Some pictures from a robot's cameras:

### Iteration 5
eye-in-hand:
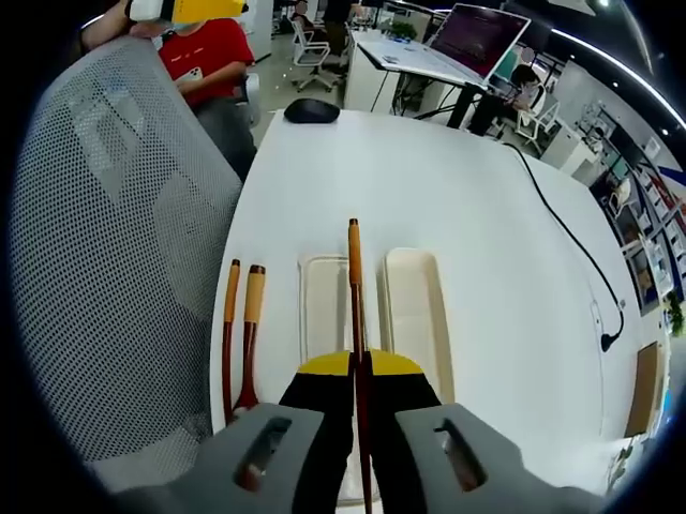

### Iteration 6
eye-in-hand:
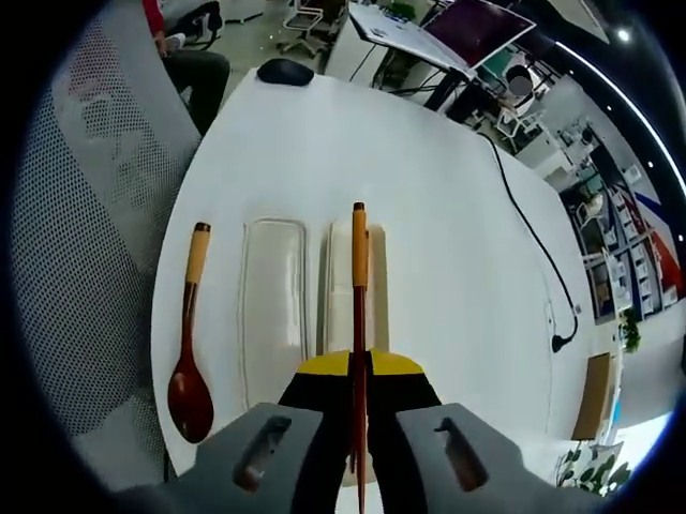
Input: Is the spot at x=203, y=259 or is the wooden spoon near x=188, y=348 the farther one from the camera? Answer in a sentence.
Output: Of the two, the spot at x=203, y=259 and the wooden spoon near x=188, y=348, the farther is the spot at x=203, y=259.
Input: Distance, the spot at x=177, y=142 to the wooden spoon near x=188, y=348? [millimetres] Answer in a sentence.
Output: Taking depth into account, the spot at x=177, y=142 and the wooden spoon near x=188, y=348 are 209 mm apart.
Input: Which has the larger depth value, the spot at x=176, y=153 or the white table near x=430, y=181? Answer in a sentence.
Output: Comparing the spot at x=176, y=153 with the white table near x=430, y=181, the object at greater depth is the white table near x=430, y=181.
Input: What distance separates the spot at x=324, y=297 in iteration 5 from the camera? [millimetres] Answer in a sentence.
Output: The estimated depth of the spot at x=324, y=297 in iteration 5 from the camera is 200 mm.
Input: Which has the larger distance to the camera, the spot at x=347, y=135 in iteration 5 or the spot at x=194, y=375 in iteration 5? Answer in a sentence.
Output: Looking at the spot at x=347, y=135 in iteration 5 and the spot at x=194, y=375 in iteration 5, the one further back is the spot at x=347, y=135 in iteration 5.
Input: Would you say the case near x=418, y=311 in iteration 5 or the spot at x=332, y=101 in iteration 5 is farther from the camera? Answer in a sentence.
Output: Measured from the camera, the farther of the case near x=418, y=311 in iteration 5 and the spot at x=332, y=101 in iteration 5 is the spot at x=332, y=101 in iteration 5.
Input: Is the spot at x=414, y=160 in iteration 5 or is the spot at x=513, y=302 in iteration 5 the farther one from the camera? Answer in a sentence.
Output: Looking at the spot at x=414, y=160 in iteration 5 and the spot at x=513, y=302 in iteration 5, the one further back is the spot at x=414, y=160 in iteration 5.
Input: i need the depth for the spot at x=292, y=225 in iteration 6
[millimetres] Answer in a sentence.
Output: The distance from the camera to the spot at x=292, y=225 in iteration 6 comes out to 206 mm.
